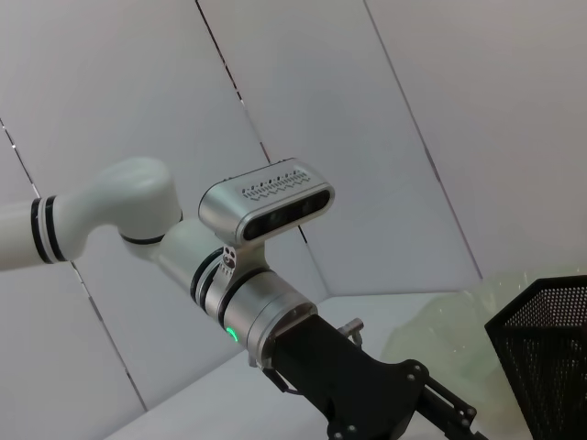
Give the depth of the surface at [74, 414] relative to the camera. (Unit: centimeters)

90.0 cm

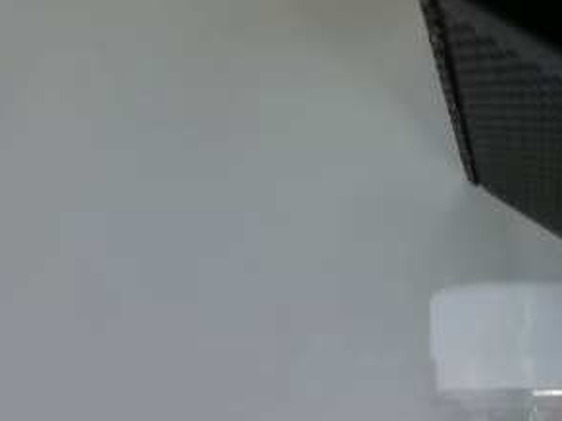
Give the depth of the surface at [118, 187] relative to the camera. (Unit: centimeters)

26.3 cm

